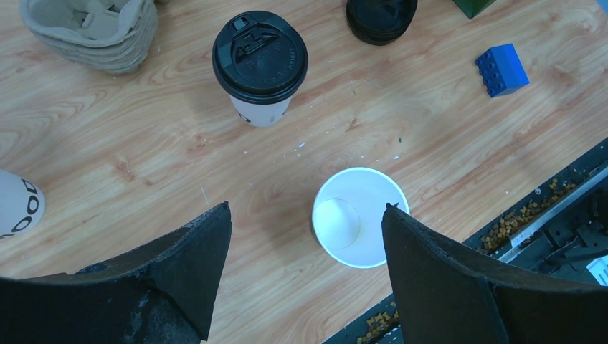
Weighing point (174, 285) against point (227, 239) for camera distance, the nearer is point (174, 285).
The direct distance between point (466, 203) and point (492, 80) works out to 7.3 inches.
Measured point to point, point (111, 272) and point (376, 221) are 11.7 inches apart.
The camera is separated from point (376, 221) by 13.5 inches.
Looking through the camera, point (492, 80) is about 17.3 inches away.
Out of point (192, 276) and point (466, 203), the one further from the camera is point (466, 203).
Measured from the camera, point (111, 272) is 2.8 inches away.
